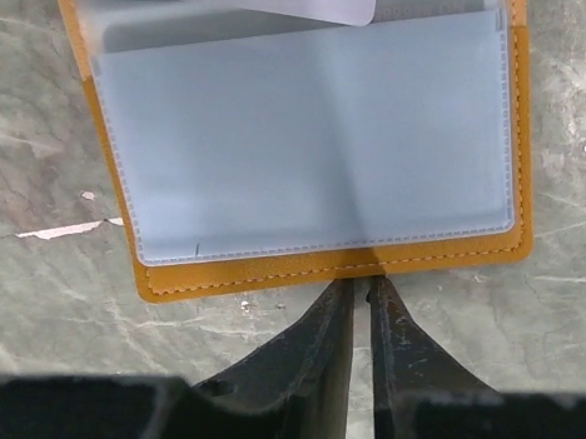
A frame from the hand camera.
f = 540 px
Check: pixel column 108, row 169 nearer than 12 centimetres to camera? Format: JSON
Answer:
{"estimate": false}
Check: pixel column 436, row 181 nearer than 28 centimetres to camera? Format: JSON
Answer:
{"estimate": true}
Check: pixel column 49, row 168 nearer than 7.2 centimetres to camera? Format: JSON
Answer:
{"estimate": false}
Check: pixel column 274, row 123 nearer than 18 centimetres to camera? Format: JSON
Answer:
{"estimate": true}
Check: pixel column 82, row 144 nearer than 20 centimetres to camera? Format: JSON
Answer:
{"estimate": true}
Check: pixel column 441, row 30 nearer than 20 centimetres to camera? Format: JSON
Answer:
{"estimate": true}
